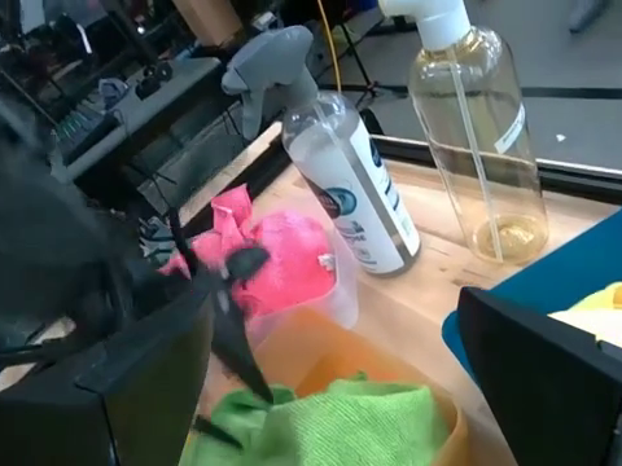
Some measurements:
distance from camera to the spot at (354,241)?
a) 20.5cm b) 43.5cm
b
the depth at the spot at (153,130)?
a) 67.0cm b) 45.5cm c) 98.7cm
c
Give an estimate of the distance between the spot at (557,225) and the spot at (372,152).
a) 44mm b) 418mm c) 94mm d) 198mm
d
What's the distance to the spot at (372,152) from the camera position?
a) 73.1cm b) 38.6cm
b
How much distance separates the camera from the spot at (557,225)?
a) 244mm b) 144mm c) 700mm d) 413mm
d
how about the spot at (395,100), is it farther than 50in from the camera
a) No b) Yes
b
